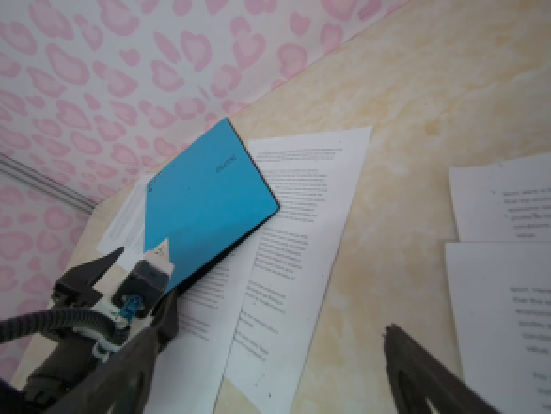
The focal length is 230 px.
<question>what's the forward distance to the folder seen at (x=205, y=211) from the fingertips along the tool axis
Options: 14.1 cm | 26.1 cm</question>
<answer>26.1 cm</answer>
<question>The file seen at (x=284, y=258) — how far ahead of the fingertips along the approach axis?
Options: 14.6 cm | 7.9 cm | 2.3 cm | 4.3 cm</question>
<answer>14.6 cm</answer>
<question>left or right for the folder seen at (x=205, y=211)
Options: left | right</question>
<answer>left</answer>
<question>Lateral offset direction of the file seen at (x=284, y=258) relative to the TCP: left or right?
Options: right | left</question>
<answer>right</answer>
